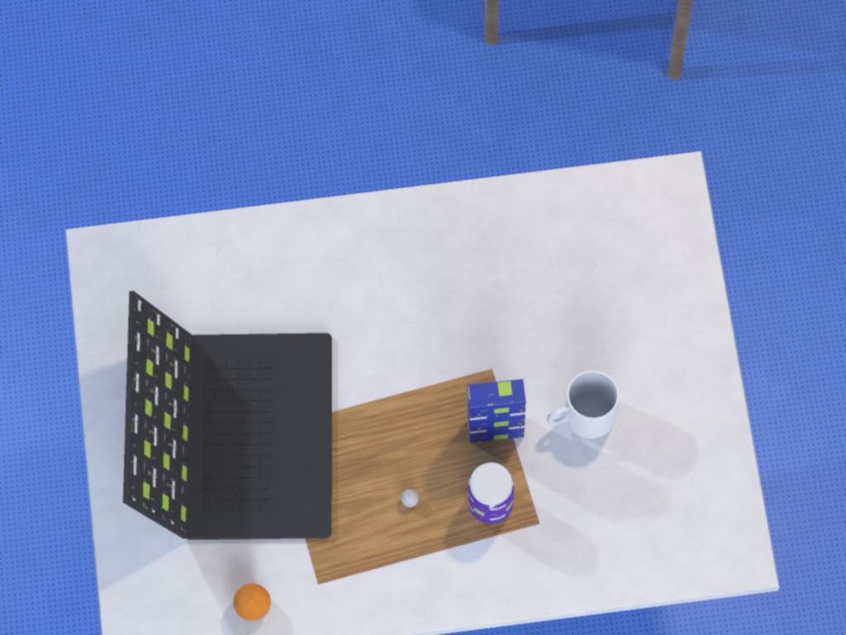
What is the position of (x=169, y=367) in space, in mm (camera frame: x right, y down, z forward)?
(-414, 82, 4595)

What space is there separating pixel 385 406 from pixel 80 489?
3.246ft

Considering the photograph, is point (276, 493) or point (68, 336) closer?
point (276, 493)

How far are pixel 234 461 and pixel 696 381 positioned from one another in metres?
0.78

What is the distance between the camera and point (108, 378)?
4.68 m

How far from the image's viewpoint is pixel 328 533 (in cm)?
456.8

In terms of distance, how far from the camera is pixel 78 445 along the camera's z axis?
17.899 ft

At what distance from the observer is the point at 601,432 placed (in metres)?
4.61

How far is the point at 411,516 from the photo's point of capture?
4.59 m

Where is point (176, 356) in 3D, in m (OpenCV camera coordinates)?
(-0.406, 0.065, 4.625)

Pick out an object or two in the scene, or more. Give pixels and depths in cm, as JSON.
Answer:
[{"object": "mug", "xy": [589, 405], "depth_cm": 464.9}, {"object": "laptop", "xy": [227, 430], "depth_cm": 463.3}]

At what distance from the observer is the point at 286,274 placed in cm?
474.5

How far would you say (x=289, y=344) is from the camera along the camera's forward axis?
15.374ft

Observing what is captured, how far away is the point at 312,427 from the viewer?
4634 mm

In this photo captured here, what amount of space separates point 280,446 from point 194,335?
0.24 m

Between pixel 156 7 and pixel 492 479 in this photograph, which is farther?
pixel 156 7

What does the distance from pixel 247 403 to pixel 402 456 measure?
27.3 centimetres
